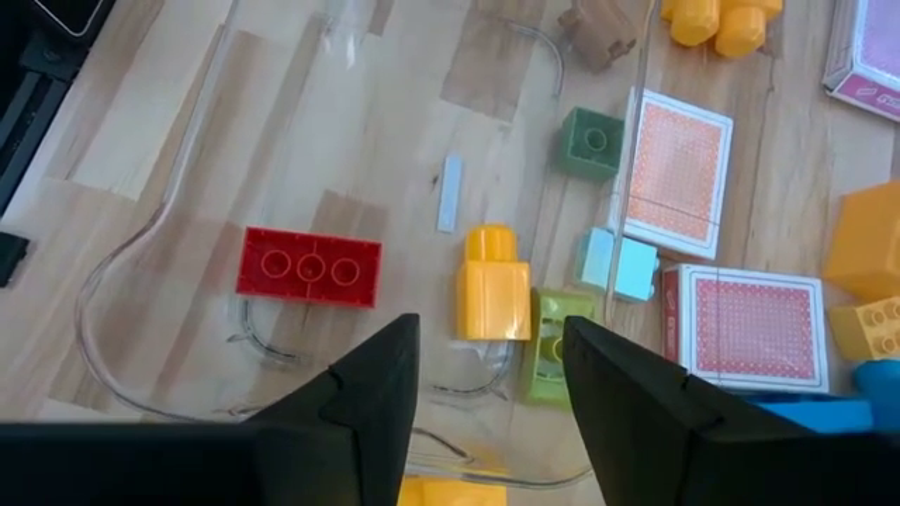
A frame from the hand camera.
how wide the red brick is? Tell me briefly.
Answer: It measures about 0.033 m.
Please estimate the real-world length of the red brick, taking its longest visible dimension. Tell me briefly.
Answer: 0.064 m.
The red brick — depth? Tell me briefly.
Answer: Somewhere near 0.216 m.
